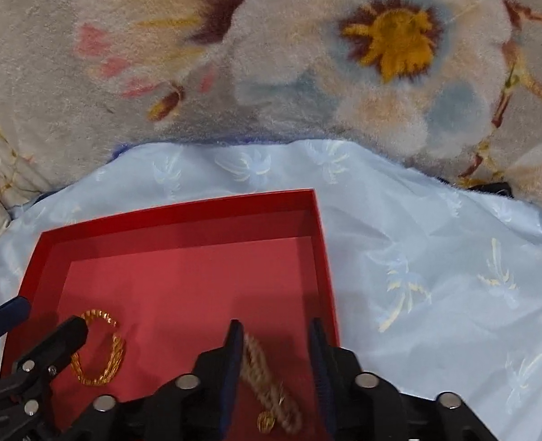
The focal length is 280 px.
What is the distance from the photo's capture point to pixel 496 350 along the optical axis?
0.13m

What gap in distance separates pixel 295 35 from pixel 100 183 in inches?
10.03

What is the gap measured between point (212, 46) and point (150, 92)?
3.00 inches

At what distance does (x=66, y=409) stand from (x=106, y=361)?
2.38 inches

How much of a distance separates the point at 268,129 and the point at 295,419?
0.747 feet

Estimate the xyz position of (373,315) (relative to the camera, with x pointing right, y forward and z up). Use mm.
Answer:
(67, 165, -60)

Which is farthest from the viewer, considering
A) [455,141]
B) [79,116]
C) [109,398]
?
[79,116]

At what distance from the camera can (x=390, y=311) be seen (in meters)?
0.16

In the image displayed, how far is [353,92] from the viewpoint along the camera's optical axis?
19.2 centimetres

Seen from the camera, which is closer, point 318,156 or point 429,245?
point 429,245

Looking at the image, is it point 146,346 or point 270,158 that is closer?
point 146,346

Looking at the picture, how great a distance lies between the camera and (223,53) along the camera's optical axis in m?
0.18

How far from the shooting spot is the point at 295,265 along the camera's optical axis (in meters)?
0.20

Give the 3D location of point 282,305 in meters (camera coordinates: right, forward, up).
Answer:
(0.008, 0.178, -0.056)

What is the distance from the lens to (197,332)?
6.76 inches

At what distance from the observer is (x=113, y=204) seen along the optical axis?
26.7cm

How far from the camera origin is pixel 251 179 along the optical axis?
0.785 ft

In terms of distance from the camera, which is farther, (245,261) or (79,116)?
(79,116)

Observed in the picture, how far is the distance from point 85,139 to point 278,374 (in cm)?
32.0

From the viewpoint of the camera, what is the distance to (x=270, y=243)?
0.687ft

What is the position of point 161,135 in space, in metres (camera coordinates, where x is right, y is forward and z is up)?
(-0.111, 0.262, 0.089)

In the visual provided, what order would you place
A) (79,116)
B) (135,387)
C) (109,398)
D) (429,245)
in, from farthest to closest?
(79,116), (429,245), (135,387), (109,398)

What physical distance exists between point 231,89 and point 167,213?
11.4 centimetres
